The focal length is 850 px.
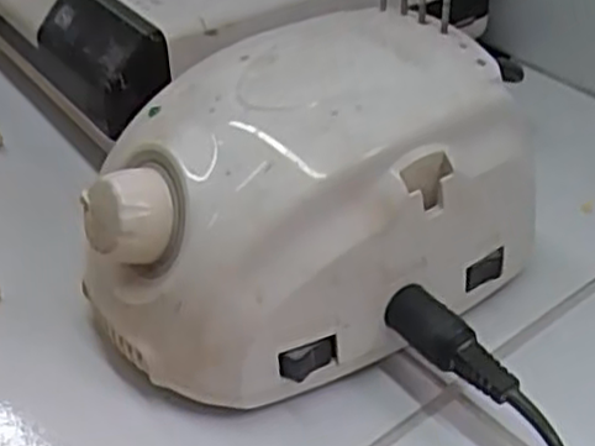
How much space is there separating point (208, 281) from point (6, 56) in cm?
23.4

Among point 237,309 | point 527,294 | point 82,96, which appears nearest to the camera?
point 237,309

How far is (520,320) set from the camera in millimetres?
295

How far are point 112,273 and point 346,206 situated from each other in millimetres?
82

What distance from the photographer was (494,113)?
0.887ft

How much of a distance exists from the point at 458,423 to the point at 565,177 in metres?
0.135

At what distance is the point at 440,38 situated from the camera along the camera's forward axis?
286 mm

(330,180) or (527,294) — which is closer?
(330,180)

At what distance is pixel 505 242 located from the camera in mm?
286

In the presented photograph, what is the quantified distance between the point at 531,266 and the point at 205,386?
0.130 metres

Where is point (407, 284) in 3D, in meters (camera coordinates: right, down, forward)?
(0.034, 0.019, 0.262)

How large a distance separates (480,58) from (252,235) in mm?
102

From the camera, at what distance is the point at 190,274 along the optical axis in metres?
0.243

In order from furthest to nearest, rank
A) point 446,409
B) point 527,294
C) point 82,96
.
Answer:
point 82,96
point 527,294
point 446,409

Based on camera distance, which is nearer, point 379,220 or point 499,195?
point 379,220

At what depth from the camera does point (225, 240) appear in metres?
0.241

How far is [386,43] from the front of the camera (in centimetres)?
28.3

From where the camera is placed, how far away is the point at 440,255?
26.6 cm

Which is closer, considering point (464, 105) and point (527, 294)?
point (464, 105)

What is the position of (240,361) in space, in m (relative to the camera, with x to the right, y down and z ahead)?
(-0.017, 0.040, 0.248)

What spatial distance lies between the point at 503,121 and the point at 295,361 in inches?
4.03

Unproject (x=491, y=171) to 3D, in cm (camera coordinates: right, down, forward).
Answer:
(6.2, -1.7, 26.9)

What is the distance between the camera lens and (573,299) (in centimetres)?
30.5
